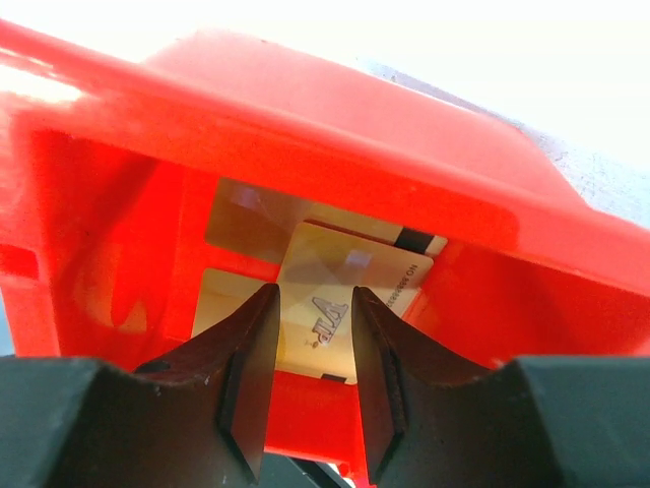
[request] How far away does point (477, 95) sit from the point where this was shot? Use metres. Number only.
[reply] 0.131
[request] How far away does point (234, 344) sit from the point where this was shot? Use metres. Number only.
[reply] 0.088
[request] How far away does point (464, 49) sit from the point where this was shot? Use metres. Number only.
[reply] 0.128
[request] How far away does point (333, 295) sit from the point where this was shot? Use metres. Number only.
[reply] 0.147
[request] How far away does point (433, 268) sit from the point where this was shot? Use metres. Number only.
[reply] 0.135
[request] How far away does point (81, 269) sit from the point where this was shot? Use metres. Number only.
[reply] 0.084
